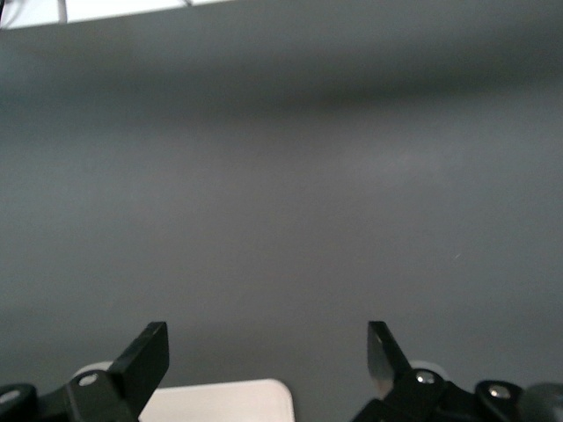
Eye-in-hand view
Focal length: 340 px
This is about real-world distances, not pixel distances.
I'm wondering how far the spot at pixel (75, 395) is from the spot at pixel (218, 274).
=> roughly 46.1 cm
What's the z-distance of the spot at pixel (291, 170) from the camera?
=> roughly 54.6 cm
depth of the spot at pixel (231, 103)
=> roughly 55.4 cm
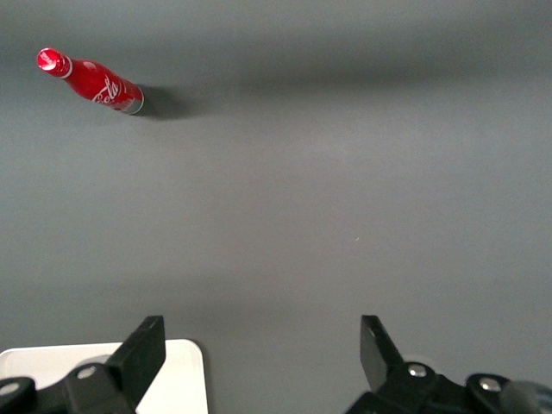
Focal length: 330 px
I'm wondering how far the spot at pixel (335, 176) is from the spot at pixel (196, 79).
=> roughly 28.7 cm
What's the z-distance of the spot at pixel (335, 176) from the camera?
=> roughly 56.6 cm
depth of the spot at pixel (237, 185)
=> roughly 57.0 cm
